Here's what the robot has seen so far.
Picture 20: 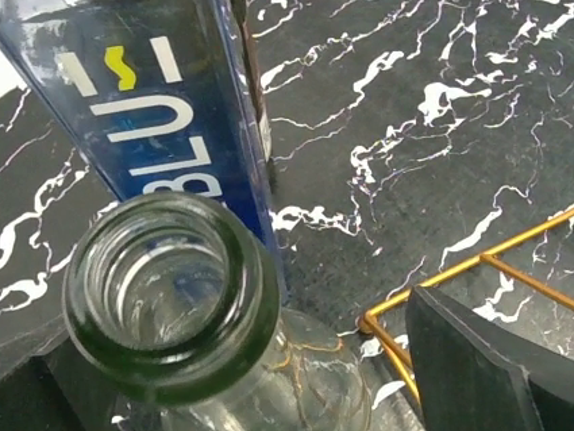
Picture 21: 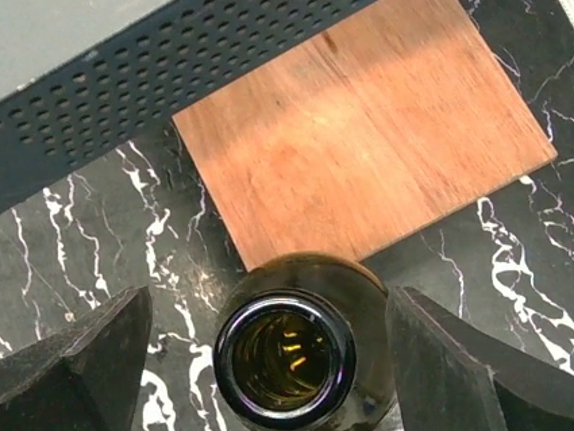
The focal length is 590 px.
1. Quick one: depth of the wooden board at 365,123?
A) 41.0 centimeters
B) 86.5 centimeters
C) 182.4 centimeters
A
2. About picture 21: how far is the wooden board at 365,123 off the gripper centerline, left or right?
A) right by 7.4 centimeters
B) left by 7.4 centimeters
A
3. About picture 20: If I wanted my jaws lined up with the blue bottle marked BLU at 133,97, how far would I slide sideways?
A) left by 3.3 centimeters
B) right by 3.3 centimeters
A
